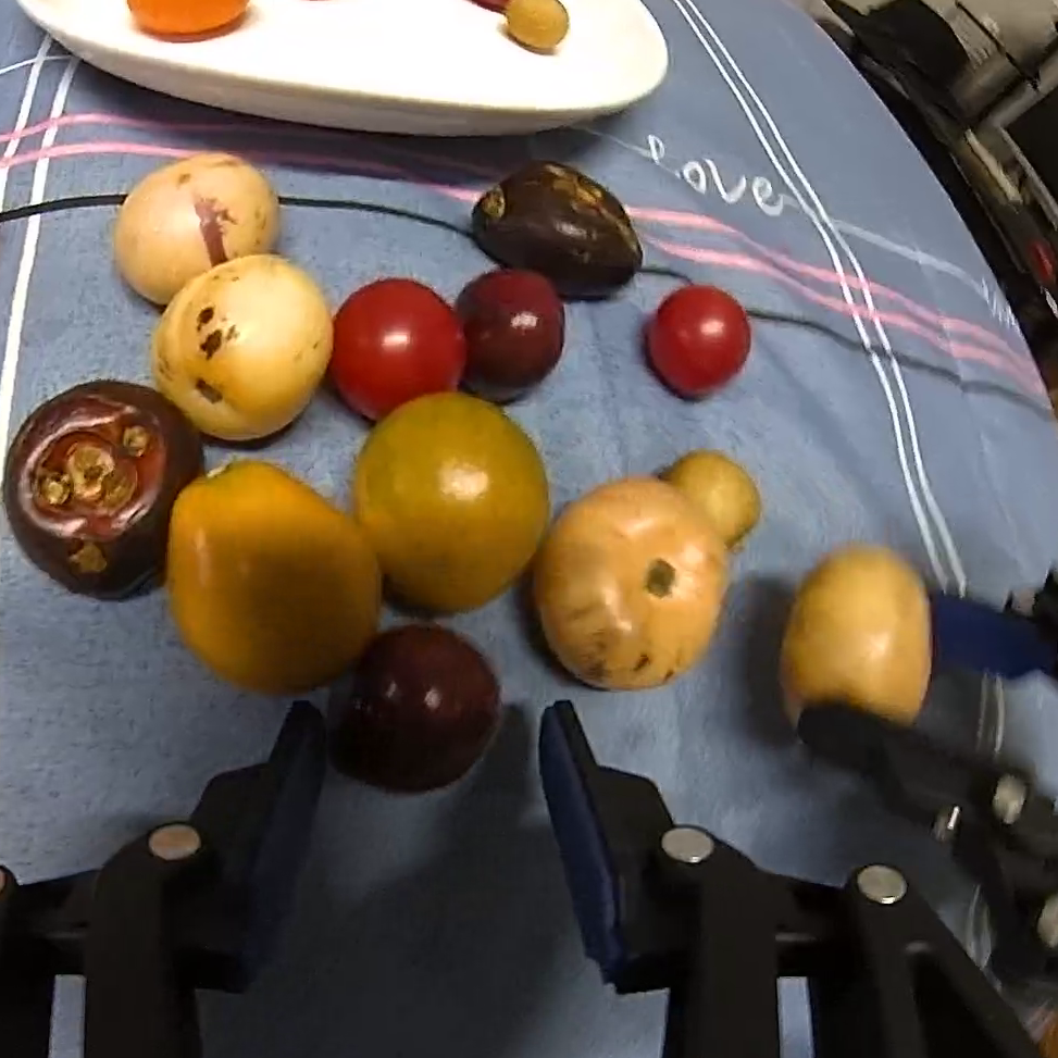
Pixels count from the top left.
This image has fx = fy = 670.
Could you tell me the width of the dark plum? In inches, please. Leave out the unit.
1.1

How distant is the white plate at pixel (389, 91) from the dark plum at pixel (419, 708)? In inches, please. Leave out the unit.
5.6

